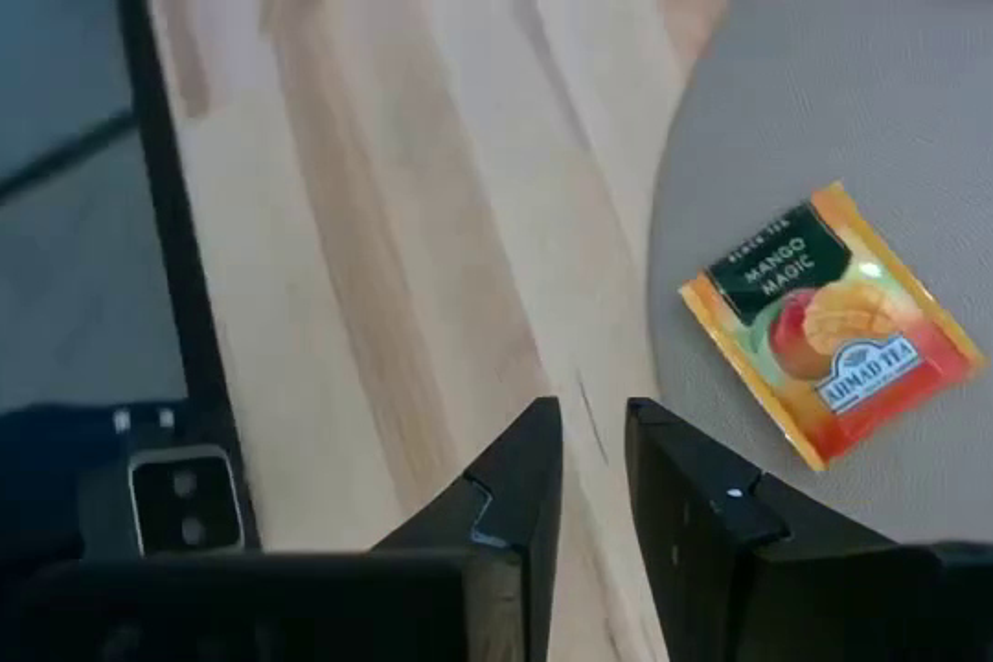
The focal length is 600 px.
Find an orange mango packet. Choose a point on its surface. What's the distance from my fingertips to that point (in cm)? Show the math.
Where the fingertips would meet: at (603, 431), depth ≈ 10.9 cm
Orange mango packet: at (830, 320), depth ≈ 19.8 cm
Ahead = object depth - fingertip depth = 19.8 - 10.9 = 8.9 cm
Right of the fingertips ≈ 8.4 cm
Down from the fingertips ≈ -2.1 cm
Distance = √(ahead² + right² + down²) = √(8.9² + 8.4² + (-2.1)²) = 12.4 cm
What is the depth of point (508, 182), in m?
0.240
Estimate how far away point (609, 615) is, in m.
0.208
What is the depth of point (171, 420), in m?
0.266
